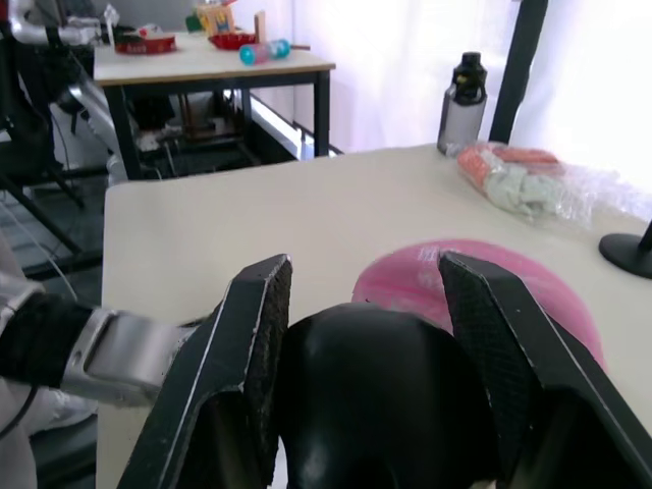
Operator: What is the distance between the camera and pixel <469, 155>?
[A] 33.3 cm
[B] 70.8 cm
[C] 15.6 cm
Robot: [B] 70.8 cm
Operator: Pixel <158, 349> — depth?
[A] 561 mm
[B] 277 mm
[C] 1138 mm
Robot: [B] 277 mm
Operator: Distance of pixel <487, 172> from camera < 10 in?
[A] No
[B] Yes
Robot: [A] No
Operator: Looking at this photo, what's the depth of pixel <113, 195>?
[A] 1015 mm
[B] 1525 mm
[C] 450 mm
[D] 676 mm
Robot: [D] 676 mm
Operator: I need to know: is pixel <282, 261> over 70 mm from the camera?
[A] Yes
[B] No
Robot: [A] Yes
